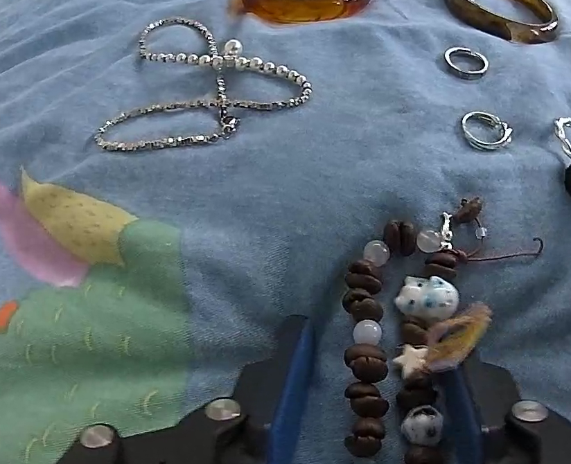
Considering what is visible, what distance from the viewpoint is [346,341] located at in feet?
0.346

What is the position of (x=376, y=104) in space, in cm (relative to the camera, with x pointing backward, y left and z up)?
(-15.6, -3.4, 4.9)

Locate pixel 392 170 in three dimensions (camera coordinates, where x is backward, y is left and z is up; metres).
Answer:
(-0.137, -0.035, 0.021)

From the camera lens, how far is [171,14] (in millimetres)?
211

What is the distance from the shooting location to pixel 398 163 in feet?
0.454

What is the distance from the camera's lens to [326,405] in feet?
0.315

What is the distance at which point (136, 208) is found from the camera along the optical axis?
134 mm

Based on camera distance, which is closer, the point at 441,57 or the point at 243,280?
the point at 243,280

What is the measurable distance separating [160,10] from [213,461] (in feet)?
0.763

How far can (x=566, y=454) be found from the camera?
0.055 metres

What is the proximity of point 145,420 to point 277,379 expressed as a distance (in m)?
0.037

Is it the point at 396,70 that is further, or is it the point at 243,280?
the point at 396,70

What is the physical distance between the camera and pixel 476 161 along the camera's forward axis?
0.139 meters

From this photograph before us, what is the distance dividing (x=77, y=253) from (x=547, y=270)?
0.148 m

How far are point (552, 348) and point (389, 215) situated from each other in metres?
0.063

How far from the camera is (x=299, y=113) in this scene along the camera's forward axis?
0.509ft

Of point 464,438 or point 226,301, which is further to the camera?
point 226,301

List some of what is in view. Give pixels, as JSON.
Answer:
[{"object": "brown bead bracelet", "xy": [367, 366]}]
